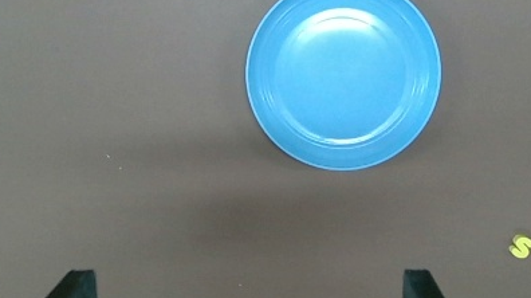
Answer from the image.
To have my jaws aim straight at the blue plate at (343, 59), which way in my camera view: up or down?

Up

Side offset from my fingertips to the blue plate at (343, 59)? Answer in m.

0.072 m to the right

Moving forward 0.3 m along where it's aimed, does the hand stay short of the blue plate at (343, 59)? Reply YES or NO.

YES

